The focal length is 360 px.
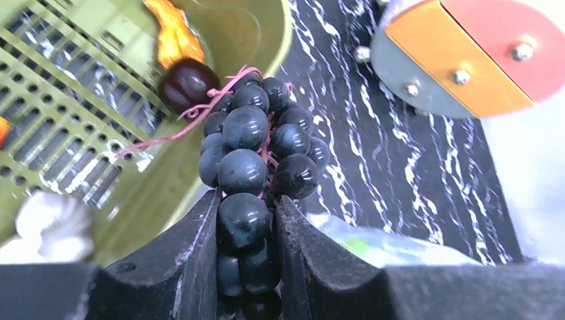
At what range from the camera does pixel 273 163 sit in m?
0.155

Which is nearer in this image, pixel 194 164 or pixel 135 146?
pixel 194 164

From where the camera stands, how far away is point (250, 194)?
0.128 meters

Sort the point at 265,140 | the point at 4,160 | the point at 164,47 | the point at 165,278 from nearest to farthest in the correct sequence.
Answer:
the point at 165,278
the point at 265,140
the point at 4,160
the point at 164,47

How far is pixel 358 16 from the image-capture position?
599 millimetres

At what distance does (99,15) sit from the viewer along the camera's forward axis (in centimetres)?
36.7

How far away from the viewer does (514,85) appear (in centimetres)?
48.5

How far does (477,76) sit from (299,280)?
0.514 meters

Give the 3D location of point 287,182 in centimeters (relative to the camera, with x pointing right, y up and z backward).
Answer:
(0.1, -0.9, -14.4)

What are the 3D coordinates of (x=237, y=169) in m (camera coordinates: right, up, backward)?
(-0.017, -0.003, -0.131)

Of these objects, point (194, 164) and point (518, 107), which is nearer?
point (194, 164)

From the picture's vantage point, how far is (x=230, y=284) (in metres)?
0.122

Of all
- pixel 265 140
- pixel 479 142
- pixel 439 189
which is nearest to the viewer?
pixel 265 140

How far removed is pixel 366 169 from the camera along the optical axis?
0.570 meters

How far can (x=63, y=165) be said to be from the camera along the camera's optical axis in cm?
34.0

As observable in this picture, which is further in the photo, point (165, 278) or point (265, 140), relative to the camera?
point (265, 140)

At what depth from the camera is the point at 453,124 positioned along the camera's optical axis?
0.698m

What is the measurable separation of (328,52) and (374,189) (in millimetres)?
223

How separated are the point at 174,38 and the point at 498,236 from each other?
0.698 metres

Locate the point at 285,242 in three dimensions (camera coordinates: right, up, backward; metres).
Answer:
(0.001, -0.022, -0.096)

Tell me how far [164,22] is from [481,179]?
645mm

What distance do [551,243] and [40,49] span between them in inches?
35.98

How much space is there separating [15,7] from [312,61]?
0.372 metres
